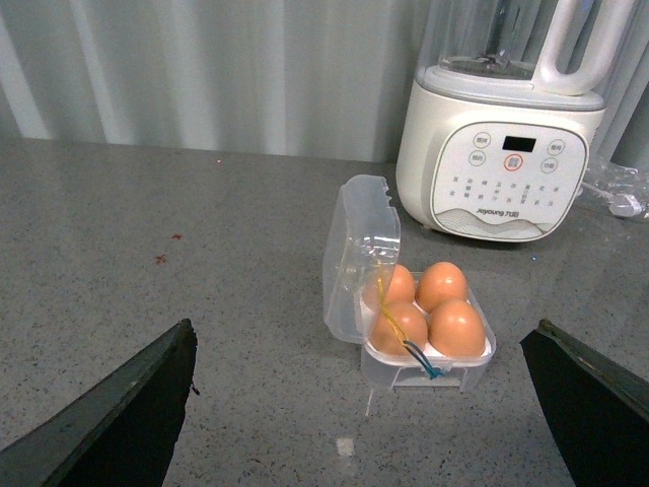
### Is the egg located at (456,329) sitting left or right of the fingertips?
Right

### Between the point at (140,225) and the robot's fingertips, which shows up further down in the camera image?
The robot's fingertips

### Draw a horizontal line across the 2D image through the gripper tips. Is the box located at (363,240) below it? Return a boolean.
False

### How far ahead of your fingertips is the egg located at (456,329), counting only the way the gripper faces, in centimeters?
Approx. 14.0 cm

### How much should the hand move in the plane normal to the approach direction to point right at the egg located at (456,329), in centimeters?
Right 8.4 cm / down 12.0 cm

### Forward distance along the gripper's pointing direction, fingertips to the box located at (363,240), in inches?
Approx. 5.3 in

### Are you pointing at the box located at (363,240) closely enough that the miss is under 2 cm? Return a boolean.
False

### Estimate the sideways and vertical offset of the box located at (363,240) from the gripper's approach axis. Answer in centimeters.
Right 1.5 cm / down 4.7 cm

